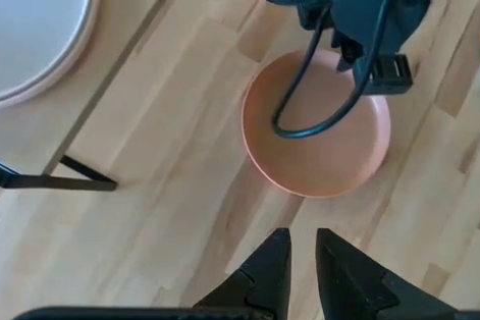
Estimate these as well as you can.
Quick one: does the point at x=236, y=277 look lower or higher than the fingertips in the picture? The point at x=236, y=277 is lower in the picture.
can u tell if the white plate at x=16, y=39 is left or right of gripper Going by the photo, left.
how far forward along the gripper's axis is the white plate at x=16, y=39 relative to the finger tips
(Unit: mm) Looks like 175 mm.
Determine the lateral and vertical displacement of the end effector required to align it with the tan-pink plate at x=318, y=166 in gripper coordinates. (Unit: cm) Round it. You'd move 4 cm right and 6 cm down.
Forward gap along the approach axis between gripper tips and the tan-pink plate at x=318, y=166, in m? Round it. Roughly 0.31 m ahead of the tips.
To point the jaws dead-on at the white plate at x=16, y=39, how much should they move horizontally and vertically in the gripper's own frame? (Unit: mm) It's 209 mm left and 76 mm up in the gripper's frame.
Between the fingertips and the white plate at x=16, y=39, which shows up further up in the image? The white plate at x=16, y=39 is further up in the image.
